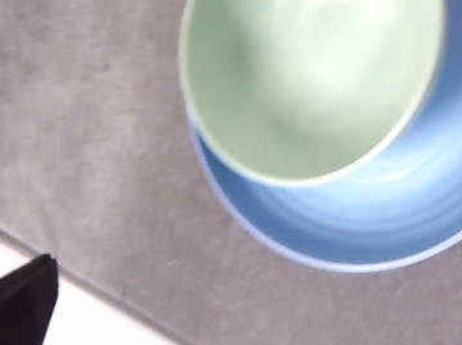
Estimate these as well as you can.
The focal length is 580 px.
Gripper needs to go left or right to reach the green bowl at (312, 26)?
a. right
b. left
Answer: a. right
In the hand cam, gripper up or down to aim squarely at the green bowl?
a. up
b. down
Answer: a. up
Relative to the gripper, is the blue plate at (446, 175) on the left?
a. Yes
b. No
Answer: b. No
Would the hand remain short of the blue plate following a 100 millimetres forward move along its axis?
a. Yes
b. No
Answer: a. Yes
Looking down the gripper's axis, how far ahead of the tips is the green bowl?
a. 101 millimetres
b. 215 millimetres
c. 982 millimetres
d. 459 millimetres
Answer: b. 215 millimetres
